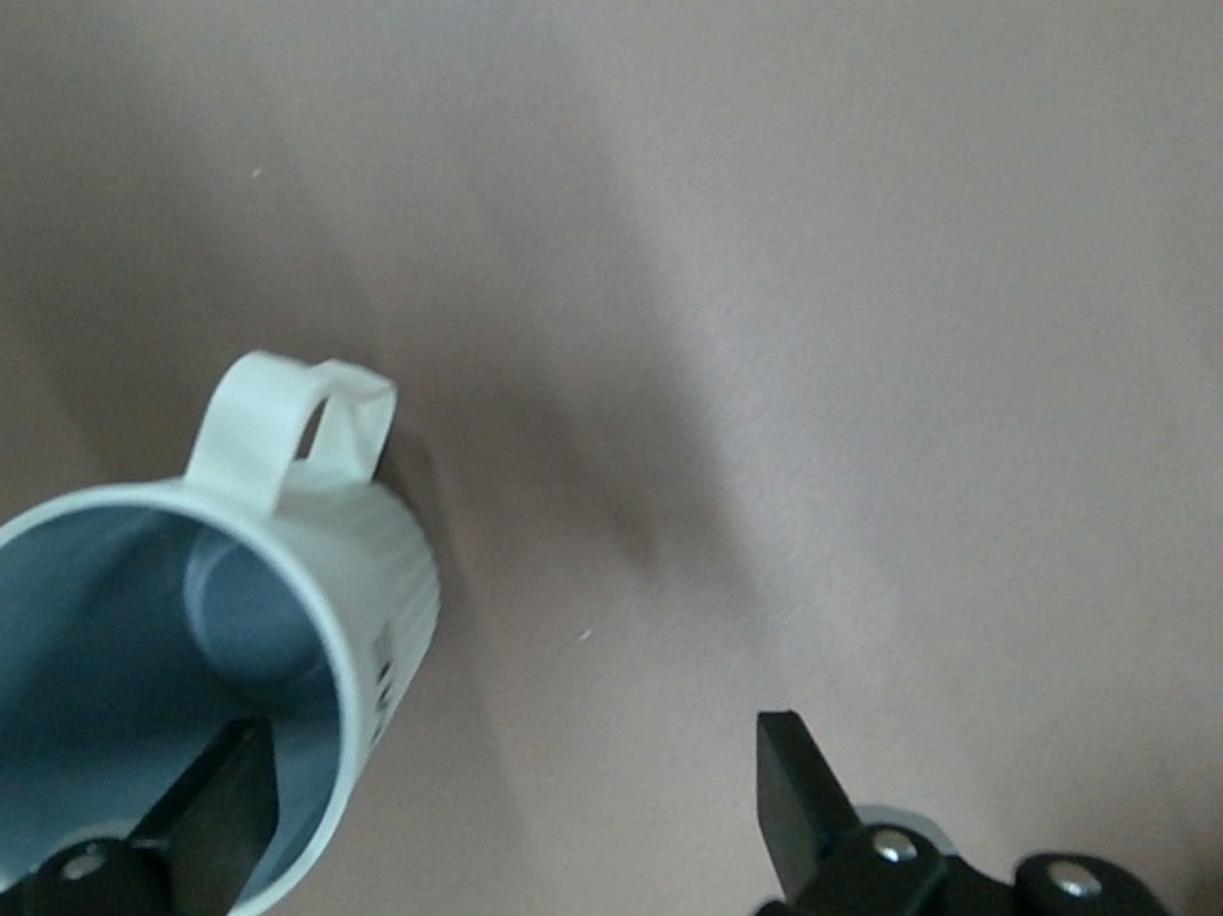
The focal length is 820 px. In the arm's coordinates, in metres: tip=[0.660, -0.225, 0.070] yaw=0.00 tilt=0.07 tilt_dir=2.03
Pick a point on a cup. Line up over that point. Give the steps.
Cup: pixel (168, 702)
Where the gripper would land: (540, 624)
Gap right in the image ≈ -0.094 m
Gap up in the image ≈ -0.012 m
Image right, in the arm's axes = (cos(yaw), sin(yaw)) = (cos(0.00), sin(0.00)) = (1.000, 0.000)
Image up, in the arm's axes = (-sin(yaw), cos(yaw)) = (0.000, 1.000)
Move = gap right × image right + gap up × image up = -0.094 × (1.000, 0.000) + (-0.012) × (0.000, 1.000) = (-0.094, -0.012) m
New position = tip + move = (0.660, -0.225) + (-0.094, -0.012) = (0.566, -0.237) m
Distance to move = √((-0.094)² + (-0.012)²) = 0.095 m
Already lined up (within 0.02 m)? 0.095 ≥ 0.02, so no
